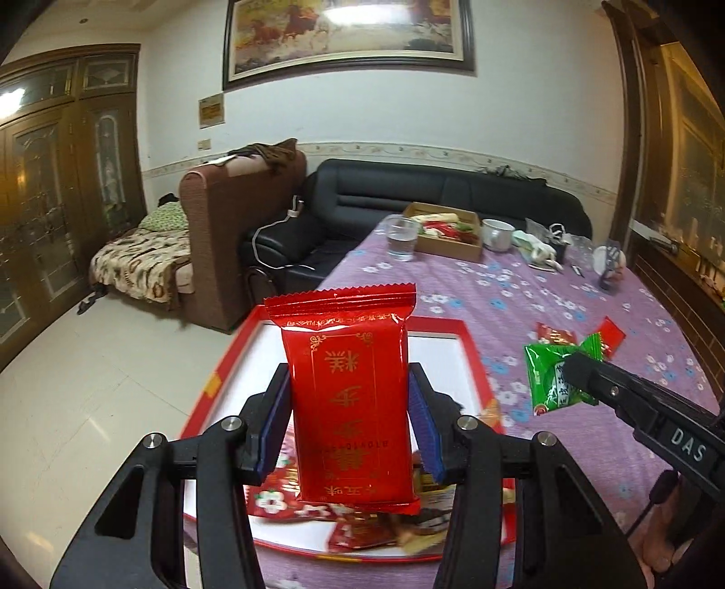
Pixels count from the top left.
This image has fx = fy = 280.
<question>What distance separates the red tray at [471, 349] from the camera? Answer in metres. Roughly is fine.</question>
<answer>about 0.29 m</answer>
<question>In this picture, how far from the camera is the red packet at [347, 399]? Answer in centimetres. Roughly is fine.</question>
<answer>about 11 cm</answer>
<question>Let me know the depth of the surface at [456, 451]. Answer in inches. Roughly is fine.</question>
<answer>about 3 in</answer>
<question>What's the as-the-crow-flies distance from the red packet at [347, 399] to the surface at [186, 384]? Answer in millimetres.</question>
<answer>about 1404 mm</answer>
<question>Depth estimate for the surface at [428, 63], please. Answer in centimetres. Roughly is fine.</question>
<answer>about 128 cm</answer>
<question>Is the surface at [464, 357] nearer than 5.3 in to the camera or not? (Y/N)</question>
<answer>N</answer>
